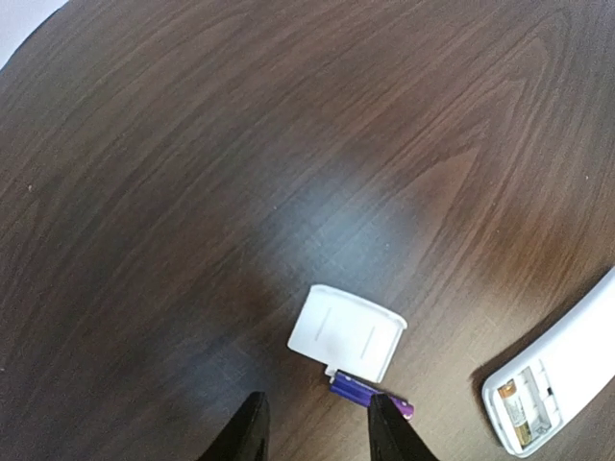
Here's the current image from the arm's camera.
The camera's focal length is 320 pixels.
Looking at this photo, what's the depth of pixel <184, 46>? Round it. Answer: Somewhere near 19 cm.
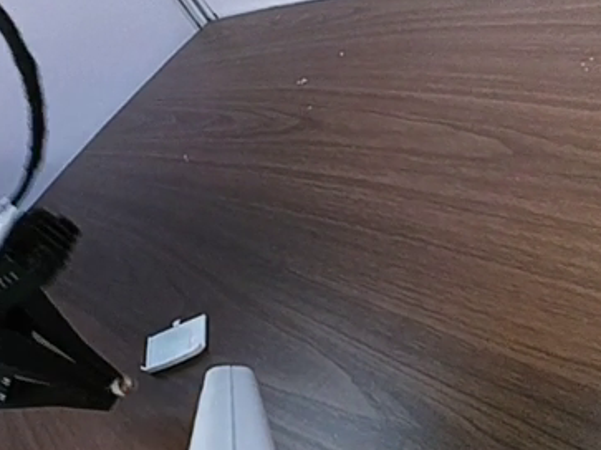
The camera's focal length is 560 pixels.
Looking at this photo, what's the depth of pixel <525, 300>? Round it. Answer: Somewhere near 27 cm.
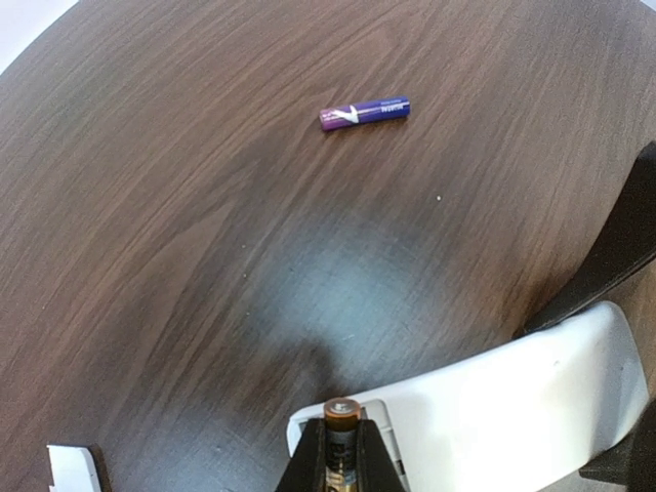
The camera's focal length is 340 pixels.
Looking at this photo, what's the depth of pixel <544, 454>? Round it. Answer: Somewhere near 9 cm.
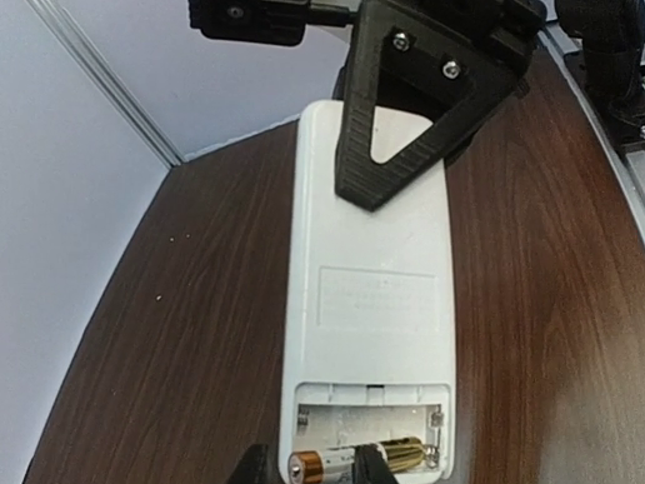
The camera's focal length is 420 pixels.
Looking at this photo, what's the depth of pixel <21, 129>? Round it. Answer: Somewhere near 55 cm.
